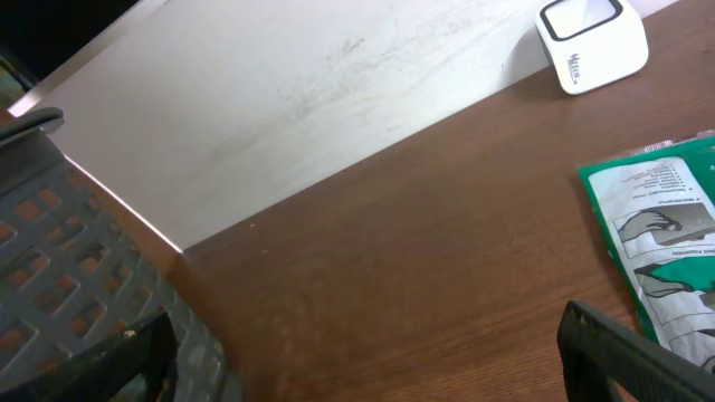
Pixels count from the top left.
The packet: still ahead of the fingertips after they advance 78 mm in the direction they face? Format: JSON
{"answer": true}
Could you work out how far sideways the hand has to go to line up with the packet in millimetres? A rough figure will do. Format: JSON Positive means right.
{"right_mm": 215}
